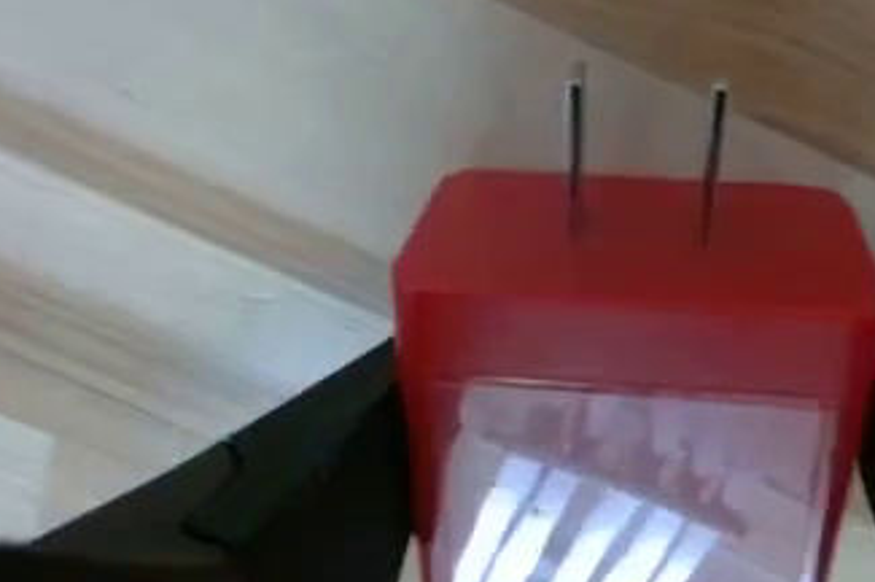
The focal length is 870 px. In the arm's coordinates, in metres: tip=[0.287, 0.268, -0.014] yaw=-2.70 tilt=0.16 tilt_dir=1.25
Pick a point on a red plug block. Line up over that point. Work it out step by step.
Red plug block: at (636, 405)
Where the gripper would land: (644, 369)
Error right in the image ≈ 0.000 m
Error up in the image ≈ 0.012 m (measured parallel to the ground, though from here the point appears below the landing spot)
Image right, in the arm's axes = (cos(yaw), sin(yaw)) = (cos(-2.70), sin(-2.70)) = (-0.904, -0.427)
Image up, in the arm's axes = (-sin(yaw), cos(yaw)) = (0.427, -0.904)
Move = error right · image right + error up · image up = 0.000 · (-0.904, -0.427) + 0.012 · (0.427, -0.904) = (0.005, -0.011) m
New position = tip + move = (0.287, 0.268) + (0.005, -0.011) = (0.292, 0.257) m
Distance to move = √(0.005² + (-0.011)²) = 0.012 m
Lined up already (within 0.02 m)? 0.012 < 0.02, so yes
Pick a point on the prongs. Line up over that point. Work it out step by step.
Prongs: at (574, 160)
Where the gripper would land: (644, 369)
Error right in the image ≈ -0.009 m
Error up in the image ≈ 0.028 m
Image right, in the arm's axes = (cos(yaw), sin(yaw)) = (cos(-2.70), sin(-2.70)) = (-0.904, -0.427)
Image up, in the arm's axes = (-sin(yaw), cos(yaw)) = (0.427, -0.904)
Move = error right · image right + error up · image up = -0.009 · (-0.904, -0.427) + 0.028 · (0.427, -0.904) = (0.020, -0.021) m
New position = tip + move = (0.287, 0.268) + (0.020, -0.021) = (0.307, 0.247) m
Distance to move = √(0.020² + (-0.021)²) = 0.029 m
Lined up already (within 0.02 m)? 0.029 ≥ 0.02, so no
